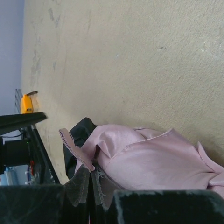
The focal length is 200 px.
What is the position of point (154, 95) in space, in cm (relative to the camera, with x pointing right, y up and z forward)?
(3.1, 1.2, 15.3)

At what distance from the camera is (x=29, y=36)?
52.2 cm

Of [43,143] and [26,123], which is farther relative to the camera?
[43,143]

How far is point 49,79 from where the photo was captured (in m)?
0.376

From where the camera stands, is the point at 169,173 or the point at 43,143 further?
the point at 43,143

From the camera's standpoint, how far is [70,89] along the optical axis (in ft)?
0.959

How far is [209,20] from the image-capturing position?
0.386 feet

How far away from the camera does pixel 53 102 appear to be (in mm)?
359

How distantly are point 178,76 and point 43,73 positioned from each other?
0.335 metres

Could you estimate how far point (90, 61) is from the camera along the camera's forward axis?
237mm

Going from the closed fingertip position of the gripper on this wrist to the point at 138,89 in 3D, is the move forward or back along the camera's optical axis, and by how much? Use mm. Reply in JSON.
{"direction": "forward", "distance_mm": 24}

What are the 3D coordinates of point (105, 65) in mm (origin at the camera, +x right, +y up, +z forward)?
(-7, 48, 209)

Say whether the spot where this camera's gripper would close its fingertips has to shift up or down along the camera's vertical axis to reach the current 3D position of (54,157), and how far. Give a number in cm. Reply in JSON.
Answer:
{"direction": "down", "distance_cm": 4.7}

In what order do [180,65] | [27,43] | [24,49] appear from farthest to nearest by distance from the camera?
[24,49] > [27,43] > [180,65]

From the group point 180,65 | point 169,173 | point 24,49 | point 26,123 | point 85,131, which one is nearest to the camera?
point 169,173

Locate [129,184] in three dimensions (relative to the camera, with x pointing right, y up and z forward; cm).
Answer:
(1.0, -4.2, 11.8)

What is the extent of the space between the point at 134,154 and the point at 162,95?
5.0 cm

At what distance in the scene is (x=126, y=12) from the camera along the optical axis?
0.179 meters

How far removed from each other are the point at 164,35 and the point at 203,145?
0.078 meters

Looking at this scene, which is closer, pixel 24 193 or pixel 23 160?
pixel 24 193

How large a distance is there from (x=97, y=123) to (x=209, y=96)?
0.133 m

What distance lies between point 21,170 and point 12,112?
0.702 ft

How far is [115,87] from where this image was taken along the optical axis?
0.644ft

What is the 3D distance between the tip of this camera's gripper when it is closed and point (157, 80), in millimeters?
78

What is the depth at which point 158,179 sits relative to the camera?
0.113 m

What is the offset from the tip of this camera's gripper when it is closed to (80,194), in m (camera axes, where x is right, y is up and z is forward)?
(0.003, 0.005, -0.064)

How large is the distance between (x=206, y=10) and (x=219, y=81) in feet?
0.136
